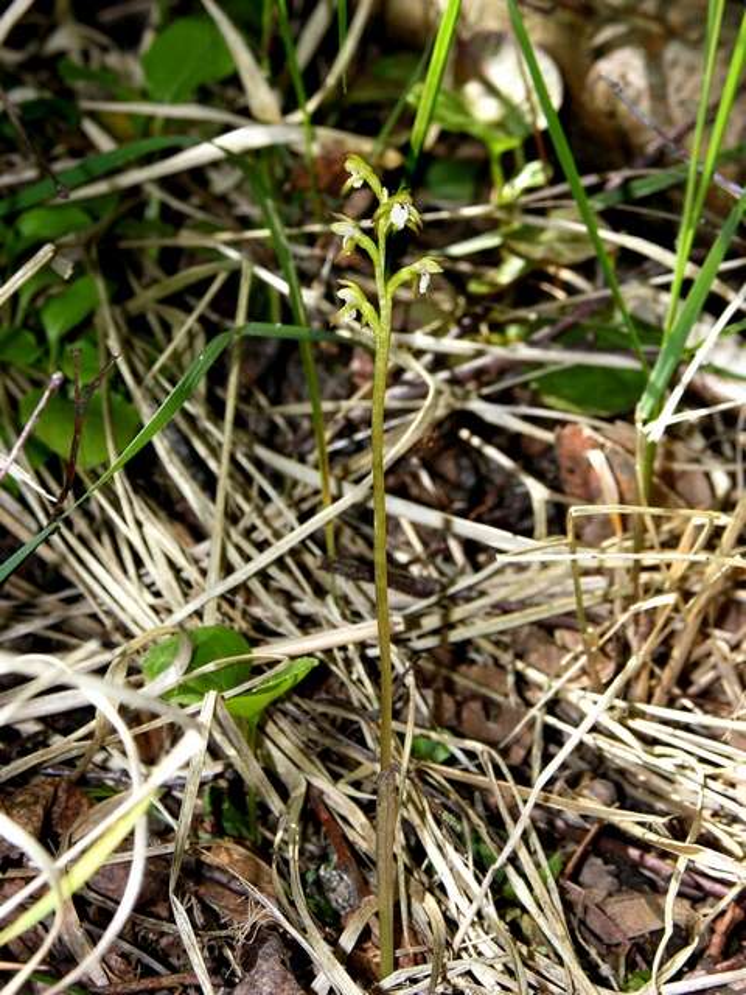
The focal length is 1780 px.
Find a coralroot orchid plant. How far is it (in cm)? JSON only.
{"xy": [381, 330], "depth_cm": 27.6}
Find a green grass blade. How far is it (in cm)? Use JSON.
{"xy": [300, 321], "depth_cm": 35.5}
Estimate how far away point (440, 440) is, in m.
0.41
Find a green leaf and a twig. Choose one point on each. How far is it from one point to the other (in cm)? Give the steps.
Green leaf: at (92, 428), depth ≈ 38.1 cm
Twig: at (80, 423), depth ≈ 33.0 cm
Offset in the image plane ≈ 0.6 cm
Depth offset = 38.1 − 33.0 = 5.1 cm
Distance = √(offset in the image plane² + depth offset²) = √(0.6² + 5.1²) = 5.1 cm
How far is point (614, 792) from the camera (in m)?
0.35
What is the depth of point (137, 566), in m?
0.38
